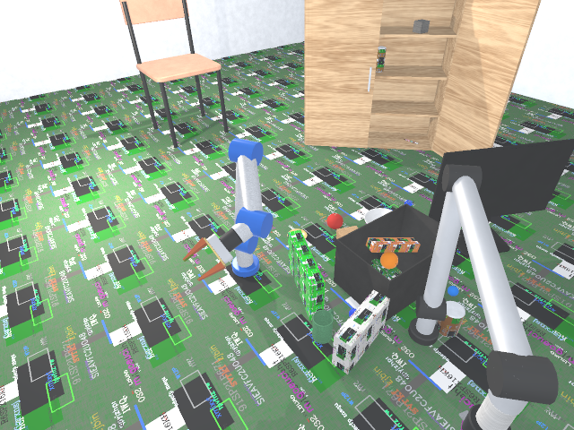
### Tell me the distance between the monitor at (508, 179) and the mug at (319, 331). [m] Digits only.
0.96

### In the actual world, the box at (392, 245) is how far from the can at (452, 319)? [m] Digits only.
0.32

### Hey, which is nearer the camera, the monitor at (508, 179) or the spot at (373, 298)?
spot at (373, 298)

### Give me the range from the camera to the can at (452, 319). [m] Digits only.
1.24

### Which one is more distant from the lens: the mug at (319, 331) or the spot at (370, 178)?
spot at (370, 178)

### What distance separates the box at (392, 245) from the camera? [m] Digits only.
1.39

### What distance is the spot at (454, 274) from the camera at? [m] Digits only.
1.53

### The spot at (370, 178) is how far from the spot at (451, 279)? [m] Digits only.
0.80

